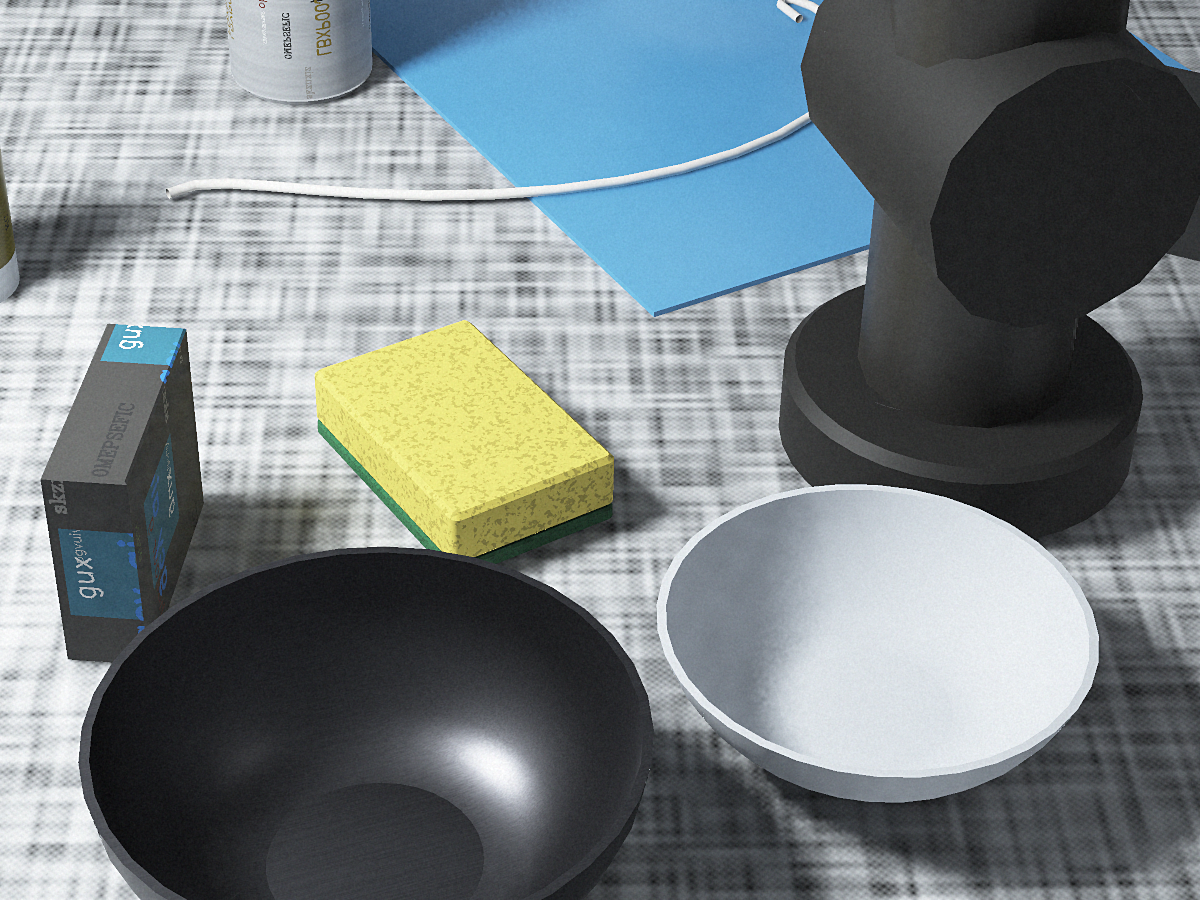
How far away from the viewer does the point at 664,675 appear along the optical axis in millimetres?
805

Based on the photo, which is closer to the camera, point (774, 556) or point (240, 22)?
point (774, 556)

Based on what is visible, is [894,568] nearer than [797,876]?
No

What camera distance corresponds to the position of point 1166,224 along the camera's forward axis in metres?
0.81

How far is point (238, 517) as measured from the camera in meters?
0.87

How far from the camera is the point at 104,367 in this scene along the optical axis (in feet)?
2.64

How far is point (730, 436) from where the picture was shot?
91.2 centimetres

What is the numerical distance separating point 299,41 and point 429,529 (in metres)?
0.33

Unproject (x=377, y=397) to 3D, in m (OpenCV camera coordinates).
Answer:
(-0.081, -0.019, 0.878)

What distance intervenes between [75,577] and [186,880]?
12.3cm

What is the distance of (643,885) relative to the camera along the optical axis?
73.0 cm

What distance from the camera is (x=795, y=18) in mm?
1175

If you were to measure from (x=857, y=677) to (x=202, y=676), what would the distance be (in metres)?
0.22

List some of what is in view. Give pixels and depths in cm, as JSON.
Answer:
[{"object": "sponge", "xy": [464, 445], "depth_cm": 85.6}]

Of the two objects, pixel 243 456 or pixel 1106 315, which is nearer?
pixel 243 456

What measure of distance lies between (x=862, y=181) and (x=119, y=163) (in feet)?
1.25

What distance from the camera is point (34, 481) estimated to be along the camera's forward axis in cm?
88.0

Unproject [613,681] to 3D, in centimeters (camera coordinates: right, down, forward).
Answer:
(0.4, 7.0, 72.8)
